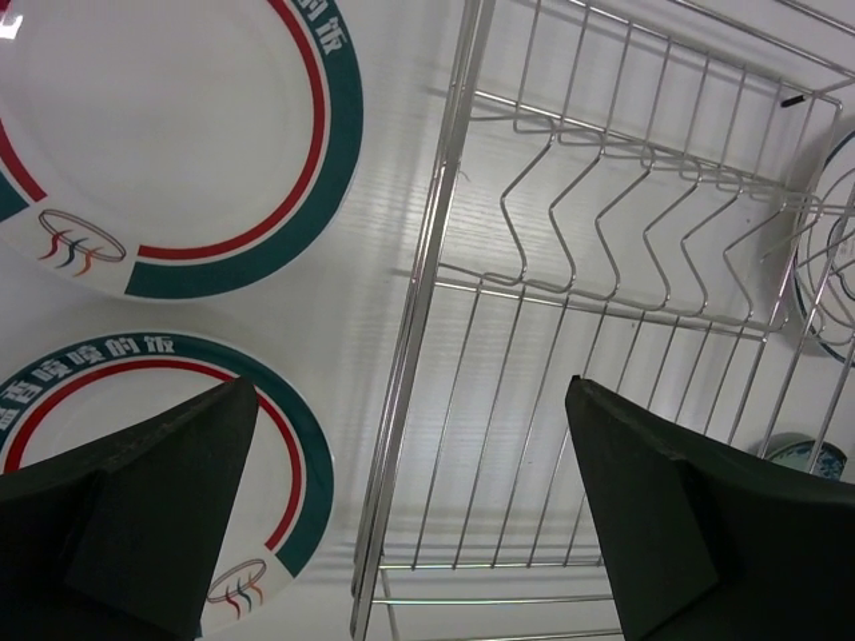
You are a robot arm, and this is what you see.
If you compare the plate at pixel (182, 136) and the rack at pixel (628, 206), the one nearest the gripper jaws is the plate.
